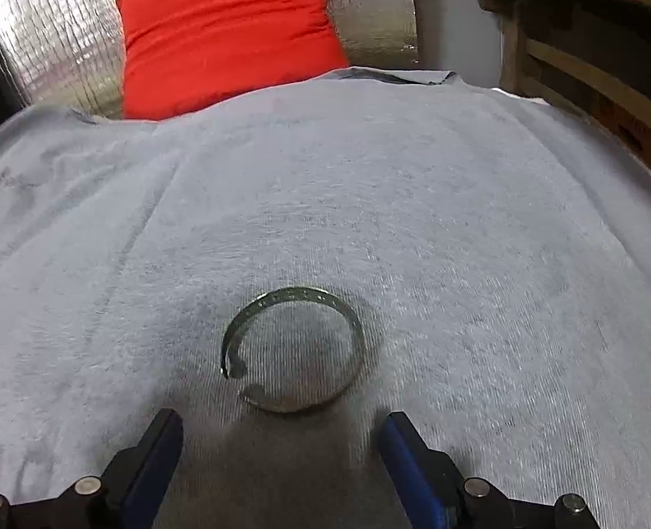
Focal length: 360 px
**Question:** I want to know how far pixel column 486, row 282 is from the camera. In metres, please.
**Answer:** Around 0.168 metres.

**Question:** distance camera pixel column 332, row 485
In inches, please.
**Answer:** Around 4.3 inches.

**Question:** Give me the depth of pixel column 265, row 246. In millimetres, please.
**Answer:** Around 202 millimetres.

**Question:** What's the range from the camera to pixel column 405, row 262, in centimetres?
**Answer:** Around 18.2 centimetres.

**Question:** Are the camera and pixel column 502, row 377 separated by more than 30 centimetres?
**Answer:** No.

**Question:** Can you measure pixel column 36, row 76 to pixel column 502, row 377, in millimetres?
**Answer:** Around 1049 millimetres.

